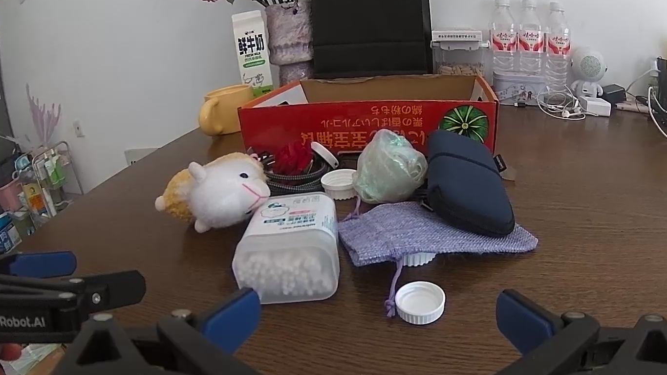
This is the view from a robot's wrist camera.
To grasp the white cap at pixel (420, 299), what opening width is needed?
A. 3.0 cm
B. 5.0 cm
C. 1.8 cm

A. 3.0 cm

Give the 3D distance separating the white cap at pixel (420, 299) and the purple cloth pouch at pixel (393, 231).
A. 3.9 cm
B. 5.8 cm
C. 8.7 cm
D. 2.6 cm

B. 5.8 cm

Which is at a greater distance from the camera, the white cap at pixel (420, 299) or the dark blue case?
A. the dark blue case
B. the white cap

A. the dark blue case

